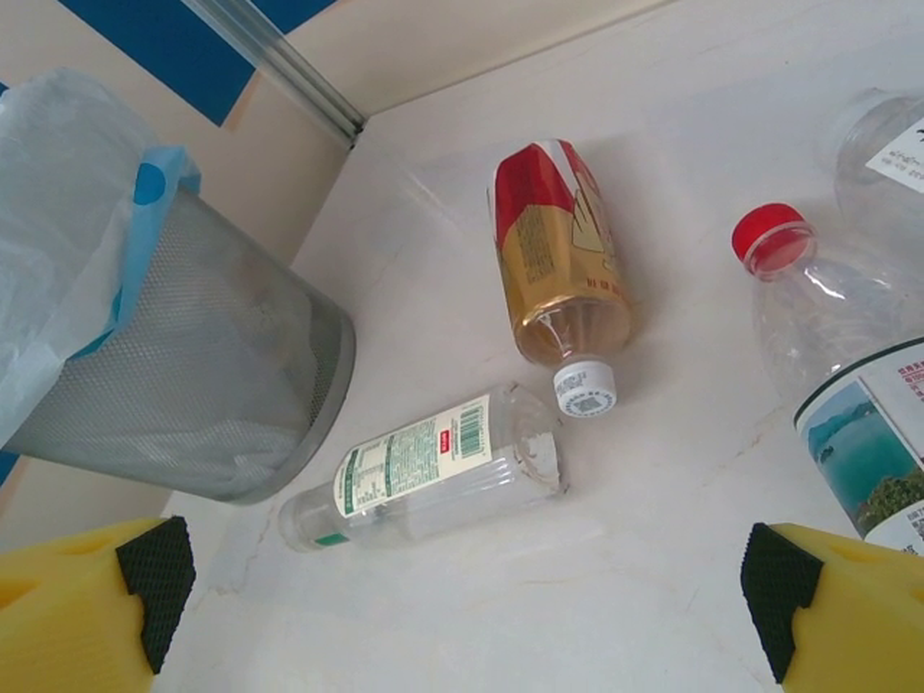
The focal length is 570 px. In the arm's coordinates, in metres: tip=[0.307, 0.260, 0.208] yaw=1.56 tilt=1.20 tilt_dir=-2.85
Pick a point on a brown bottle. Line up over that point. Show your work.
Brown bottle: pixel (563, 282)
Spot straight below the gripper: (770, 672)
Error right in the picture ≈ -0.035 m
Error up in the picture ≈ 0.176 m
Picture right, in the arm's axes = (cos(yaw), sin(yaw)) = (cos(1.56), sin(1.56)) = (0.011, 1.000)
Picture up, in the arm's axes = (-sin(yaw), cos(yaw)) = (-1.000, 0.011)
Move = error right · picture right + error up · picture up = -0.035 · (0.011, 1.000) + 0.176 · (-1.000, 0.011) = (-0.176, -0.033) m
Goal = tip + move = (0.307, 0.260) + (-0.176, -0.033) = (0.131, 0.227) m
Distance to move = √((-0.176)² + (-0.033)²) = 0.179 m
Lined up before the move (within 0.02 m)? 0.179 ≥ 0.02, so no
